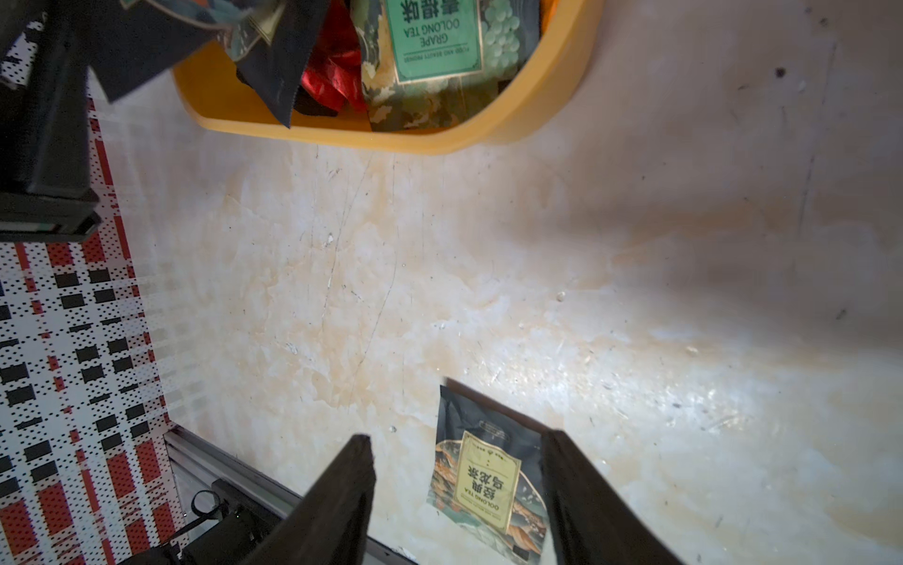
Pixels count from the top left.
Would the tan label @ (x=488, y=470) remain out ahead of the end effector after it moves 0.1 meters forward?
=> no
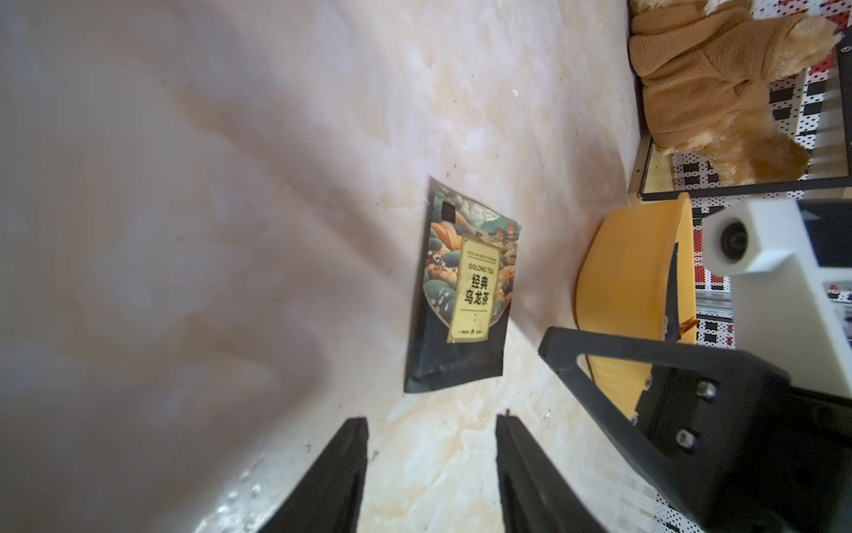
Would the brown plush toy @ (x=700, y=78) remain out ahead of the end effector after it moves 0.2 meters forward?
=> yes
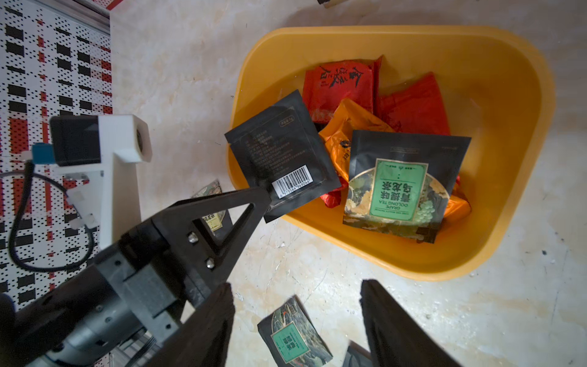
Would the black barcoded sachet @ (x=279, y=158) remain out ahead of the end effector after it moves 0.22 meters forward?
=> no
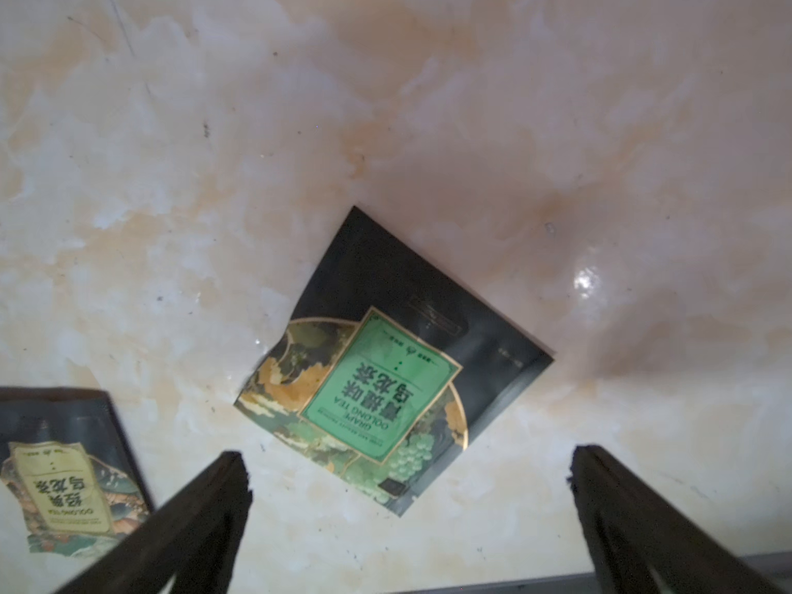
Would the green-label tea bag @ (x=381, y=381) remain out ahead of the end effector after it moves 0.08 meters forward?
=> no
